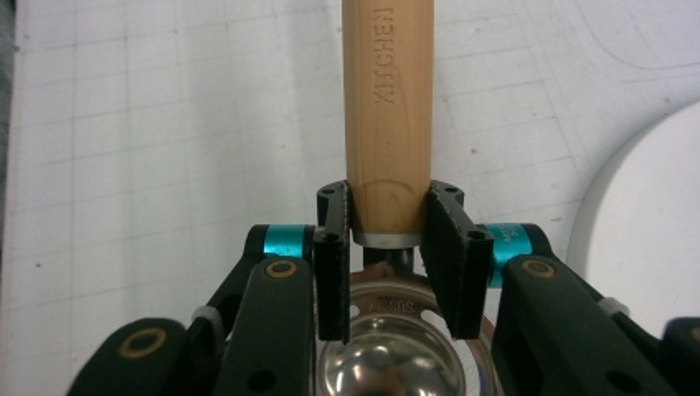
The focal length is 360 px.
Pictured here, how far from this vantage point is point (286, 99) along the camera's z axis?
15.8 cm

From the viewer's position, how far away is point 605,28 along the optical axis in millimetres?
169

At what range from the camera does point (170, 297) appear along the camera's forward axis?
135mm

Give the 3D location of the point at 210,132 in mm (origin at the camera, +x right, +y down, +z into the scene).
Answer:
(-60, -28, 155)

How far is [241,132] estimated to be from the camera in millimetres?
154

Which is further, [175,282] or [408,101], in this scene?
[175,282]

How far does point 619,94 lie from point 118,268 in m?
0.227

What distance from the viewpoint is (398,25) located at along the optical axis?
3.47 inches

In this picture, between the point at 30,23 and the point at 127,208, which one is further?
the point at 30,23

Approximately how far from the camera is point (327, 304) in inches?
2.98

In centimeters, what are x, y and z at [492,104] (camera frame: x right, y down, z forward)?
(6.3, -4.1, 15.8)

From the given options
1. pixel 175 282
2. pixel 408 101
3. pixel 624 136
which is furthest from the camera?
pixel 624 136

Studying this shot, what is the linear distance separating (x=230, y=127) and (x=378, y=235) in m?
0.094

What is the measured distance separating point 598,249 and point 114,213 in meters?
0.192

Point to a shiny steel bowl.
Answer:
(403,355)

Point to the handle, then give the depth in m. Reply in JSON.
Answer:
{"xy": [388, 108], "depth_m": 0.091}

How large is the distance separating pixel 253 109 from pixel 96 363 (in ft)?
0.412

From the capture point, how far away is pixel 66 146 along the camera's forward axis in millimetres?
154

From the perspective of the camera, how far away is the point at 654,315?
0.128 meters
